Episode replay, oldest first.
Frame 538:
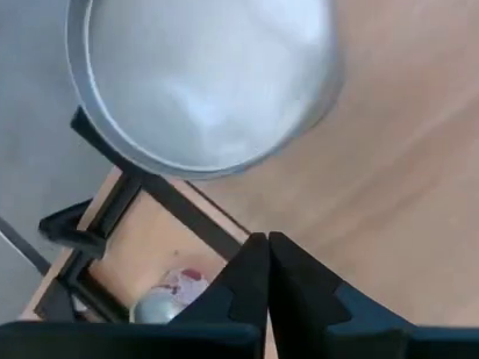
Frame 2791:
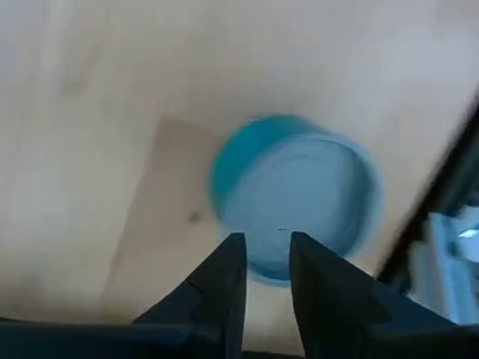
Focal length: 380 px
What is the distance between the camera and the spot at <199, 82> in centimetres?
Approximately 14.9 cm.

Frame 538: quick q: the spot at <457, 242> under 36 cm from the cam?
yes

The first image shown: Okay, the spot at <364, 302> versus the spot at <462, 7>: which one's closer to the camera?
The spot at <364, 302> is closer.

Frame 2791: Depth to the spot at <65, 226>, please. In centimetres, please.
Depth: 15.7 cm.

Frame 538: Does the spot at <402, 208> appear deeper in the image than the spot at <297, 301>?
yes

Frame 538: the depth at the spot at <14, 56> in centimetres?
The depth is 140.0 cm.

